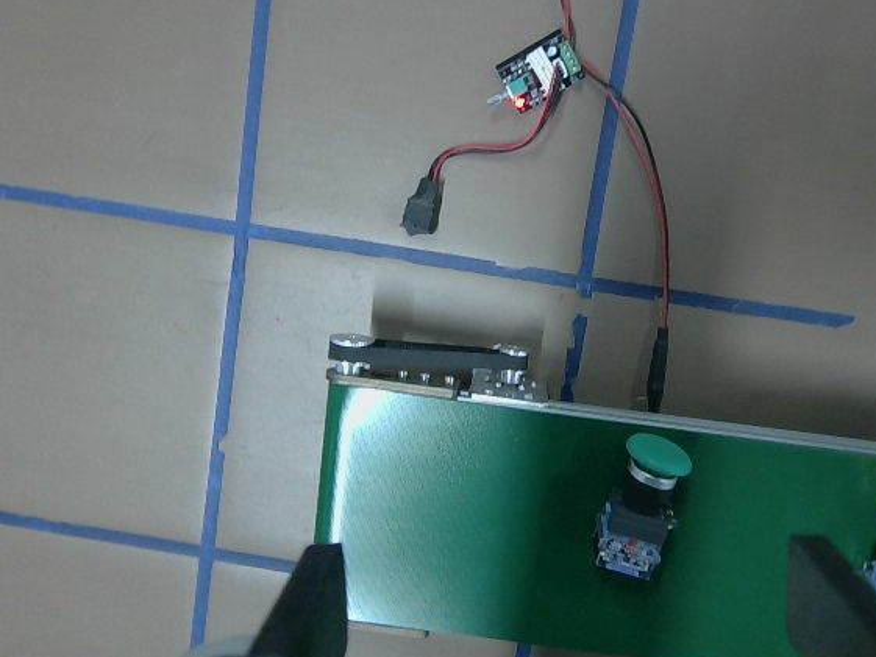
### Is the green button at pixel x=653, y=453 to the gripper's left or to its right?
Confirmed: right.

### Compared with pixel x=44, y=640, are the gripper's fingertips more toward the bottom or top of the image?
The gripper's fingertips are nearer the top of the image than pixel x=44, y=640.

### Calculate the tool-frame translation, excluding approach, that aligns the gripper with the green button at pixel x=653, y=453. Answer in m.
It's 0.071 m to the right and 0.061 m down in the gripper's frame.

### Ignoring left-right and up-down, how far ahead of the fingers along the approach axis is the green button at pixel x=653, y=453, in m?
Something like 0.248 m.

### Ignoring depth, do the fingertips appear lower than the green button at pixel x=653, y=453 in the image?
Yes.

